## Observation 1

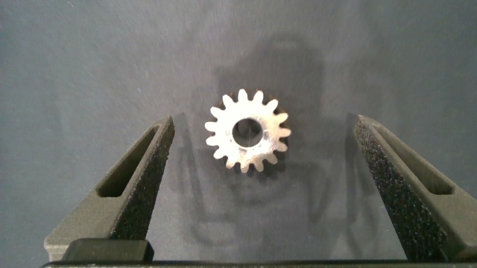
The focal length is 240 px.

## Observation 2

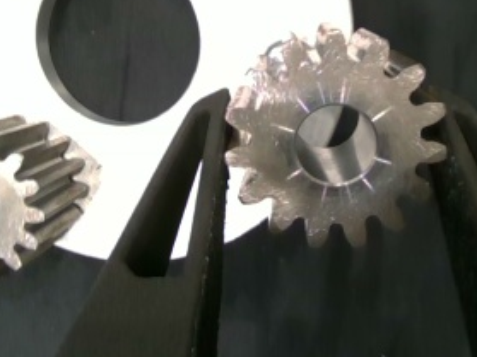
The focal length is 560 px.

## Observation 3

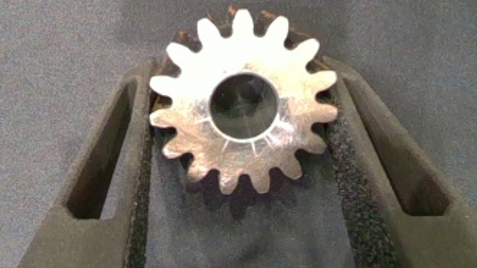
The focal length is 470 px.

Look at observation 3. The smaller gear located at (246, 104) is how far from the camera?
117 mm.
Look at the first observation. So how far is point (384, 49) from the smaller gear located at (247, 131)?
88 mm.
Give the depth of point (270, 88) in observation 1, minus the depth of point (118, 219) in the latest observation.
63 mm.
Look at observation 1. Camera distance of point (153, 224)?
162 mm.
